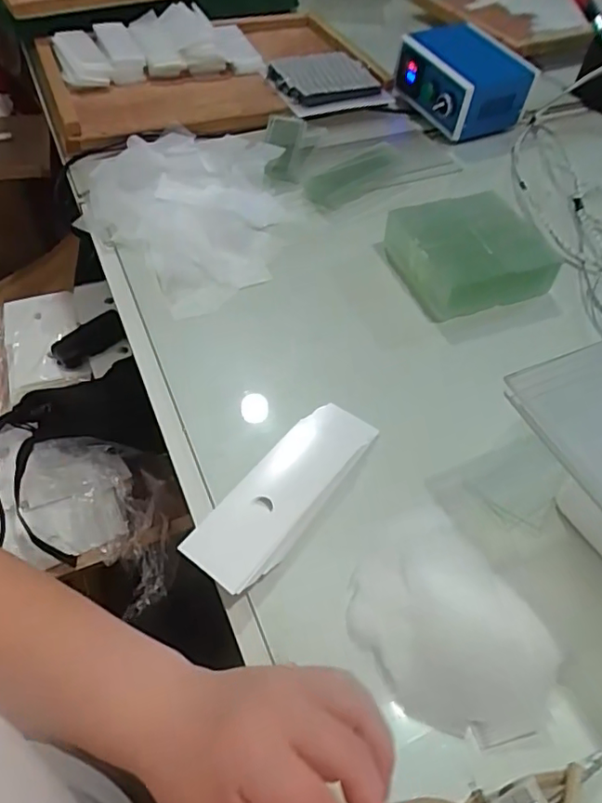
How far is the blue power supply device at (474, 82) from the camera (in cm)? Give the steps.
Opposite edges: (401, 42), (518, 120)
Actual span ≈ 20.7 cm
Span in the image = √((518 − 401)² + (120 − 42)²) = 141 px
Focal length ≈ 550 px
Distance = focal length × actual span ÷ span in the image = 550 × 20.7 ÷ 141 = 80.7 cm
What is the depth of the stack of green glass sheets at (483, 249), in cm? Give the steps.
Opposite edges: (393, 270), (540, 232)
Actual span ≈ 16.7 cm
Span in the image = √((540 − 393)² + (270 − 232)²) = 152 px
Distance = focal length × actual span ÷ span in the image = 550 × 16.7 ÷ 152 = 60.4 cm
